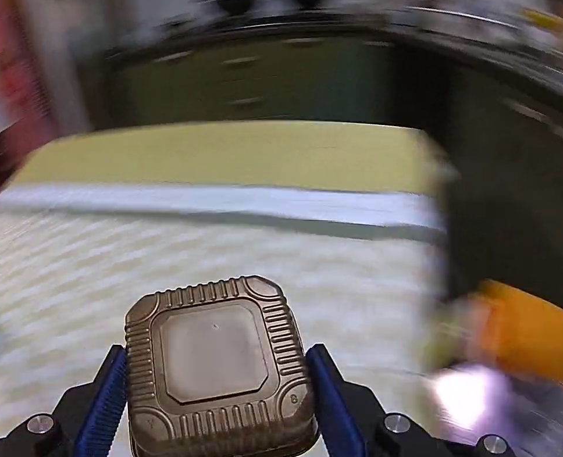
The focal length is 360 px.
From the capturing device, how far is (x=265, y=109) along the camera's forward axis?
1798mm

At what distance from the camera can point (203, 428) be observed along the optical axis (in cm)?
8.9

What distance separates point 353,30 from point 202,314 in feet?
6.052

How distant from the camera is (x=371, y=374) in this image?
7.59 inches

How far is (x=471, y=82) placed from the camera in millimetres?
853

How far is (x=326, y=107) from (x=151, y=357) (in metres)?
1.868

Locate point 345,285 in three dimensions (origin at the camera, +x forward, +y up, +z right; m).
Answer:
(0.254, -0.040, 0.046)

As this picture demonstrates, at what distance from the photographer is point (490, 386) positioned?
208 millimetres

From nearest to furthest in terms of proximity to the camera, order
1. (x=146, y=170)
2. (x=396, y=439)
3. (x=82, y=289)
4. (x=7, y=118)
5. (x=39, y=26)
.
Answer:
(x=396, y=439) → (x=82, y=289) → (x=146, y=170) → (x=39, y=26) → (x=7, y=118)

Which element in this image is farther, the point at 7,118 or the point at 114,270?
the point at 7,118

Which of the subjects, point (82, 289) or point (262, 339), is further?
point (82, 289)

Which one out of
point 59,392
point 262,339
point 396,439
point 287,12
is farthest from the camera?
point 287,12

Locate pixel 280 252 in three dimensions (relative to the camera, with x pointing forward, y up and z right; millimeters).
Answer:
(289, -19, -1)

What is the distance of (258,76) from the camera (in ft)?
5.547

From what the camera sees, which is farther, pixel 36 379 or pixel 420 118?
pixel 420 118

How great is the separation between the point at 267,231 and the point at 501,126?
0.795m

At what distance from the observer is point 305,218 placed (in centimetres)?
32.4

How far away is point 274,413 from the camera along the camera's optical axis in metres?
0.095

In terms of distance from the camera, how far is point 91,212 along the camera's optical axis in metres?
0.370

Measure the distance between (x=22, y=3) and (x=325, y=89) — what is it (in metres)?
1.452

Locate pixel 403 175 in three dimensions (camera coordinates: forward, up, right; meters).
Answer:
(0.365, 0.057, 0.131)

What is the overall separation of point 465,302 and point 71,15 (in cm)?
169.5

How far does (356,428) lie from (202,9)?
2316 mm
